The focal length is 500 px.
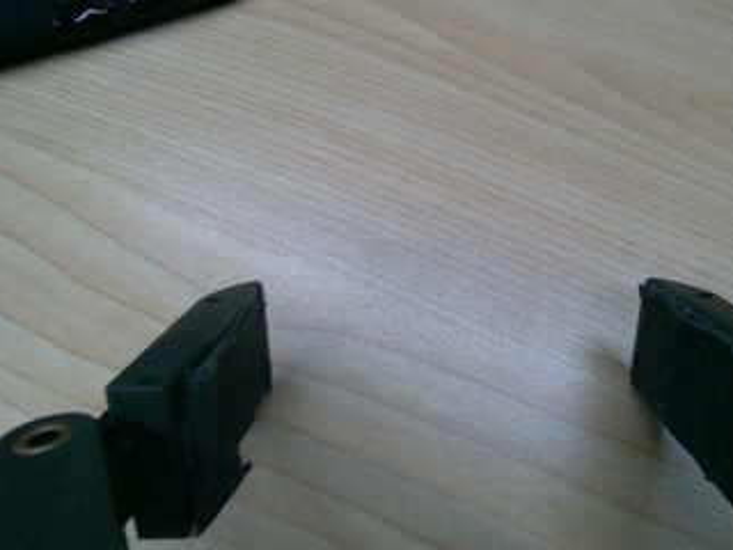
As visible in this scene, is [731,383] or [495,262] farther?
[495,262]

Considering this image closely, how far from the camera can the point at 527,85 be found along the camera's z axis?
0.144 metres

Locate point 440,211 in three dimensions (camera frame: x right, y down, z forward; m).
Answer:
(0.019, -0.016, 0.124)

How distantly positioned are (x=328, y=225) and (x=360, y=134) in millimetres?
31

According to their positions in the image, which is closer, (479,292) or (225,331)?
(225,331)

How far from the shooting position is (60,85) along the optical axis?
15.6cm

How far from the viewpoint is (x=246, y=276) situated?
119mm

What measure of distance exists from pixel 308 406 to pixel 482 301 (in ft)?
0.146

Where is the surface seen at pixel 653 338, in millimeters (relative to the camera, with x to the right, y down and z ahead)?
(48, 11, 80)

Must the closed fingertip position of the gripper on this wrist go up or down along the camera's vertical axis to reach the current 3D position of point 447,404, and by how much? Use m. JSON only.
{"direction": "down", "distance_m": 0.020}

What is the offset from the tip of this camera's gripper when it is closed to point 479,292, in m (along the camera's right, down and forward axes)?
(0.008, -0.002, 0.002)

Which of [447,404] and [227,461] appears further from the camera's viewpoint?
[447,404]

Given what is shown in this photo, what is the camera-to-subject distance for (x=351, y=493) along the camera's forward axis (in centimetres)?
9.4

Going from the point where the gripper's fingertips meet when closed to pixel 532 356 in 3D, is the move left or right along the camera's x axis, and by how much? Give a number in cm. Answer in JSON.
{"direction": "right", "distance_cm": 1.7}

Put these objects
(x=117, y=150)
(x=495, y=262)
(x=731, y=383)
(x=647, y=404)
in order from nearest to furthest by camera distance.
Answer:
(x=731, y=383) → (x=647, y=404) → (x=495, y=262) → (x=117, y=150)

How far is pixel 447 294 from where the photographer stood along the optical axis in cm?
11.3

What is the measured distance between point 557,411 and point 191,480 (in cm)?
7.0

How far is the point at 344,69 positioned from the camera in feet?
0.498

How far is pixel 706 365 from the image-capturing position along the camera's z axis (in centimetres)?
6.7

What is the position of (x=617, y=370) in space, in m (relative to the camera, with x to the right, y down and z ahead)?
(0.054, 0.020, 0.102)

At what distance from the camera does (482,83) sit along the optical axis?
0.146 m

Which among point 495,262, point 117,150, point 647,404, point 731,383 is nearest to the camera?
point 731,383

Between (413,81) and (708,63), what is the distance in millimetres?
92

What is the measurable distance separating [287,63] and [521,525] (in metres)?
0.139

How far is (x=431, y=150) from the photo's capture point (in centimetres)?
13.4

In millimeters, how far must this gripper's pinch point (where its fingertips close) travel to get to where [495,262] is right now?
16
